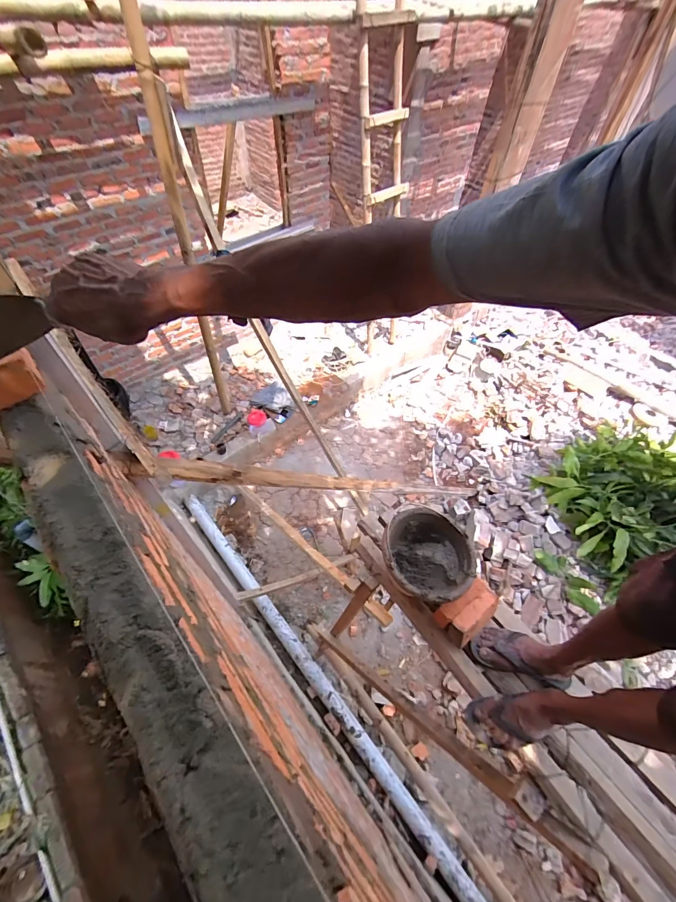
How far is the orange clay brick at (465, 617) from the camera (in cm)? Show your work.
Edge pixels: (445, 632), (493, 591)
Actual size ≈ 17.2 cm
Size in pixels = √((493 − 445)² + (632 − 591)²) = 63 px
Focal length ≈ 370 px
Depth = focal length × actual size / size in pixels = 370 × 17.2 / 63 = 101.0 cm
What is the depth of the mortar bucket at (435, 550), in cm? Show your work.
Edge pixels: (428, 508), (428, 605)
Actual size ≈ 27.1 cm
Size in pixels = 605 − 508 = 97 px
Depth = focal length × actual size / size in pixels = 370 × 27.1 / 97 = 103.4 cm
